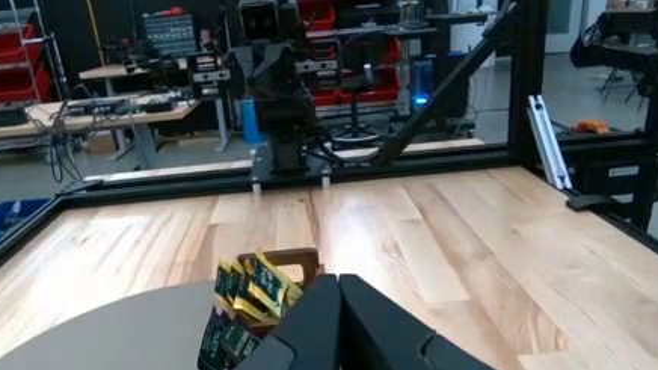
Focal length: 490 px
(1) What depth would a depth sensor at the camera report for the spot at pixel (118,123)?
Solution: ~1.90 metres
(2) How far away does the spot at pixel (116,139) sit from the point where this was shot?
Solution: ~3.67 metres
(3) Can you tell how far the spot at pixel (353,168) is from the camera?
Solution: ~0.76 metres
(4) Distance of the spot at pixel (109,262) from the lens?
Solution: ~0.55 metres
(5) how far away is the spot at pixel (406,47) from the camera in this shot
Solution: ~3.78 metres
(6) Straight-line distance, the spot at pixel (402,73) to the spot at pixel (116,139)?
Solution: ~2.23 metres
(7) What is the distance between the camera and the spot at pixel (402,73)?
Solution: ~3.79 metres
